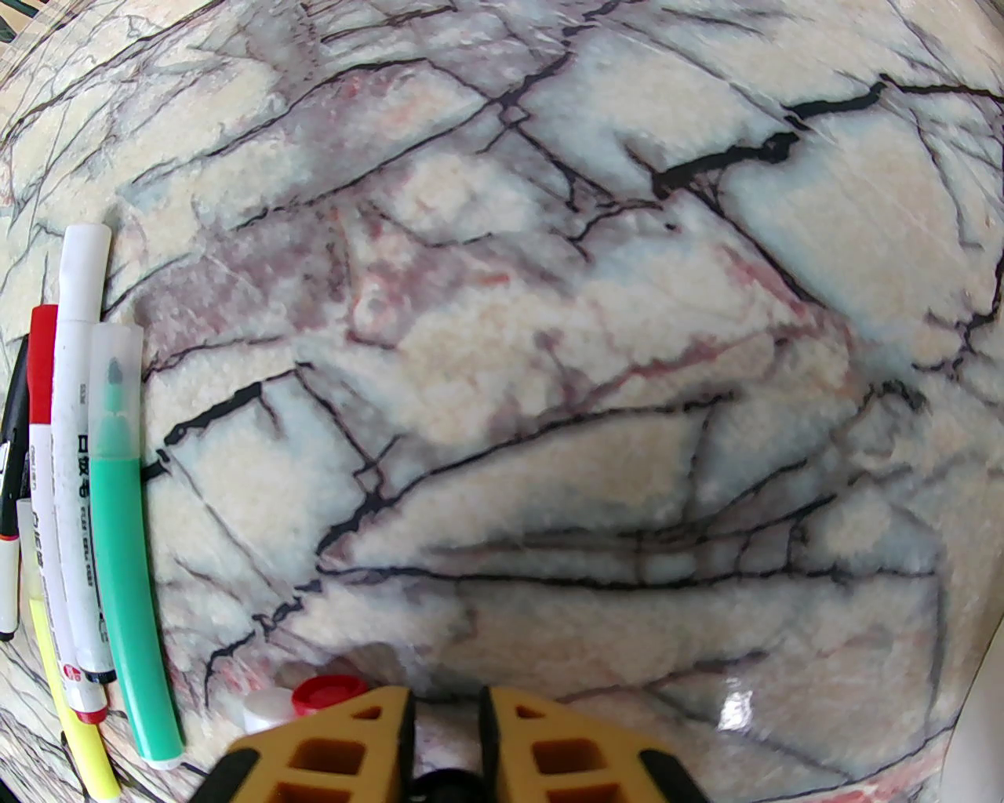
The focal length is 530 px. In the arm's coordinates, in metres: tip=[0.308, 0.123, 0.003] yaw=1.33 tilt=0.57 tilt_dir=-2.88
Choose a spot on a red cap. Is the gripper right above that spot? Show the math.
Red cap: pixel (329, 691)
Where the gripper would land: (472, 657)
Gap right in the image: about -0.029 m
Gap up in the image: about -0.009 m
Image right, in the arm's axes = (cos(yaw), sin(yaw)) = (cos(1.33), sin(1.33)) = (0.238, 0.971)
Image up, in the arm's axes = (-sin(yaw), cos(yaw)) = (-0.971, 0.238)
Move = gap right * image right + gap up * image up = -0.029 * (0.238, 0.971) + (-0.009) * (-0.971, 0.238) = (0.002, -0.030) m
Goal = tip + move = (0.308, 0.123) + (0.002, -0.030) = (0.310, 0.093) m
Length of the move = sqrt(0.002^2 + (-0.030)^2) = 0.030 m
Lined up (within 0.02 m)? 0.030 >= 0.02, so no
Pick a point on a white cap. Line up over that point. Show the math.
White cap: pixel (266, 707)
Where the gripper would land: (472, 657)
Gap right in the image: about -0.044 m
Gap up in the image: about -0.017 m
Image right, in the arm's axes = (cos(yaw), sin(yaw)) = (cos(1.33), sin(1.33)) = (0.238, 0.971)
Image up, in the arm's axes = (-sin(yaw), cos(yaw)) = (-0.971, 0.238)
Move = gap right * image right + gap up * image up = -0.044 * (0.238, 0.971) + (-0.017) * (-0.971, 0.238) = (0.006, -0.047) m
Goal = tip + move = (0.308, 0.123) + (0.006, -0.047) = (0.314, 0.076) m
Length of the move = sqrt(0.006^2 + (-0.047)^2) = 0.047 m
Lined up before the move (within 0.02 m)? 0.047 >= 0.02, so no
